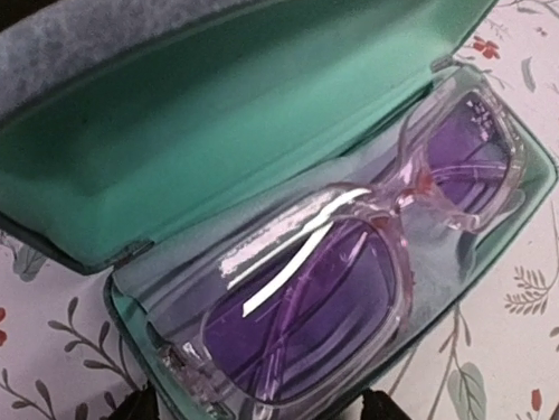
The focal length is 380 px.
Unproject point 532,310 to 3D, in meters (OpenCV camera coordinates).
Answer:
(0.098, 0.038, 0.122)

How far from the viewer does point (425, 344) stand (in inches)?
4.48

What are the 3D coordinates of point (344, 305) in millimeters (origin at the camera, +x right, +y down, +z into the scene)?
(17, 24, 96)

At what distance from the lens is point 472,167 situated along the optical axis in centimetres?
11.6

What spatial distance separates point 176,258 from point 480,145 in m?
0.106

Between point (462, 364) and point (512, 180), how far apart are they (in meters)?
0.066

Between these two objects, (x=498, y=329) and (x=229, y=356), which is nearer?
(x=229, y=356)

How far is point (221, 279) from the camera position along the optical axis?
3.68 inches

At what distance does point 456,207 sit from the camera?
4.38 inches

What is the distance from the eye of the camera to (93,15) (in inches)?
1.37

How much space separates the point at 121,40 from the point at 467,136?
0.117 meters

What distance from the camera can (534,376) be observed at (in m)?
0.112

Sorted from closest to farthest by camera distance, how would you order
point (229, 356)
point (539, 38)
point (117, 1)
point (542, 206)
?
point (117, 1) < point (229, 356) < point (542, 206) < point (539, 38)

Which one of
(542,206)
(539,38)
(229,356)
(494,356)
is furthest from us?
(539,38)

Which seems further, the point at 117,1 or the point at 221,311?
the point at 221,311

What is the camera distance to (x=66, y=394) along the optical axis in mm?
95

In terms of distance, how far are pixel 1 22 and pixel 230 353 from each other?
5.80 inches

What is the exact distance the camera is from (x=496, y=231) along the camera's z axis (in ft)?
0.368

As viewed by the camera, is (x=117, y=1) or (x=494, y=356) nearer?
(x=117, y=1)

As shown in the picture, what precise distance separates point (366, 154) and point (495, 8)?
17.3 centimetres

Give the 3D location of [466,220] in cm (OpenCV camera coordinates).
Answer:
(5.9, 0.3, 11.1)

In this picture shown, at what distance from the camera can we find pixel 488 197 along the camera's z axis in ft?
0.376

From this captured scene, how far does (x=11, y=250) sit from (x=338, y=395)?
0.377ft
